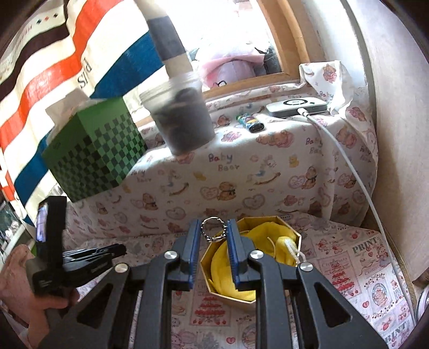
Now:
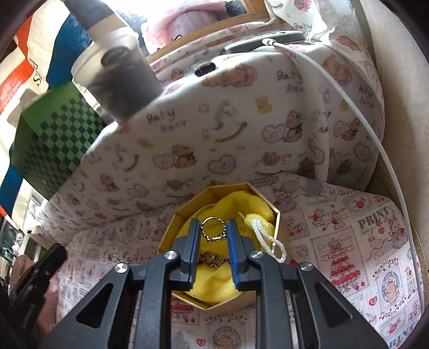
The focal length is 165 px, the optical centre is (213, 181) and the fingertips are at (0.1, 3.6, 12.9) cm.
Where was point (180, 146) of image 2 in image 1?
[227, 183]
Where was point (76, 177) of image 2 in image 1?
[115, 189]
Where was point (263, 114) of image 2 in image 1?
[292, 168]
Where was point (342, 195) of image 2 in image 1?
[341, 229]
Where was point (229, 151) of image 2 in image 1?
[262, 191]
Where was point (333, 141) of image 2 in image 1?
[337, 189]
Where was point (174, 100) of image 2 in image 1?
[233, 148]
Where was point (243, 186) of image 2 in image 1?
[273, 218]
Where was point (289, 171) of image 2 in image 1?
[302, 210]
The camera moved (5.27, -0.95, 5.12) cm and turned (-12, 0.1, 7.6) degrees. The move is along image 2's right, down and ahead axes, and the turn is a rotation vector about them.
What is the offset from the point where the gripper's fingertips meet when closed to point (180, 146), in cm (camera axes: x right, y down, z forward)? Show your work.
In image 1: (227, 183)
Lens distortion: small
Corrected for the turn = (227, 183) rotated by (12, -0.1, -7.6) degrees = (225, 146)
Shift in x = 225 - 180 = 45 px
Pixels from centre = 225 - 213 = 12 px
Depth = (focal length × move right - pixels from centre × move ahead) / shift = (165 × 5.27 - 12 × 5.12) / 45 = (869.55 - 61.44) / 45 = 808.11 / 45 = 18.0 cm
Right of the camera = (x - centre x) × depth / focal length = (180 - 213) × 18.0 / 165 = -3.6 cm
Down from the camera = (y - centre y) × depth / focal length = (146 - 181) × 18.0 / 165 = -3.8 cm
From the fingertips = (right, down, depth) - fingertips = (-3.6, -3.8, 18.0) - (0.1, 3.6, 12.9) = (-3.7, -7.4, 5.1) cm
Between the fingers? no
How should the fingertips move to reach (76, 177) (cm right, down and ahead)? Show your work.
In image 1: (115, 189)
Lens distortion: too large to triangulate
Depth ≈ 20.3 cm
Right of the camera ≈ -22.9 cm
Down from the camera ≈ -0.6 cm
From the fingertips = (right, down, depth) - fingertips = (-22.9, -0.6, 20.3) - (0.1, 3.6, 12.9) = (-23.0, -4.2, 7.4) cm
Between the fingers? no
